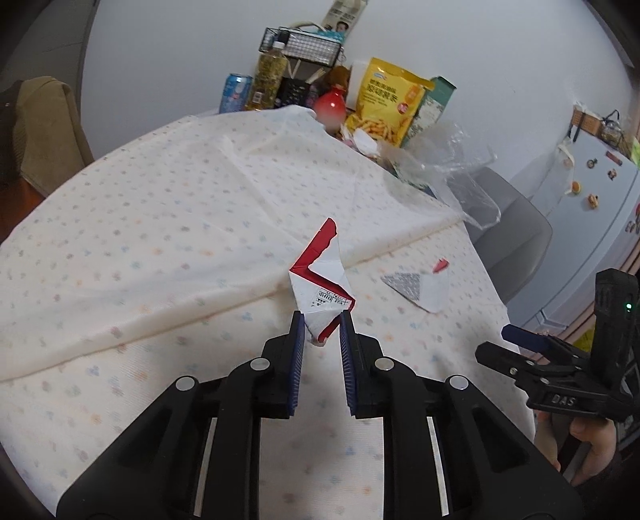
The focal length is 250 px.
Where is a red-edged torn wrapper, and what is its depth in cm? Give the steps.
Location: (321, 286)
Edge pixels: (293, 289), (345, 275)
Size in the image = √((345 − 293)² + (289 − 275)²) = 54 px
Actual size ≈ 3.3 cm
Distance from the camera = focal length × actual size ÷ size in the image = 250 × 3.3 ÷ 54 = 15.3 cm
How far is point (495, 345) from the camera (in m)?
0.146
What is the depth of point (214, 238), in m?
0.215
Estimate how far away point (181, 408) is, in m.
0.052
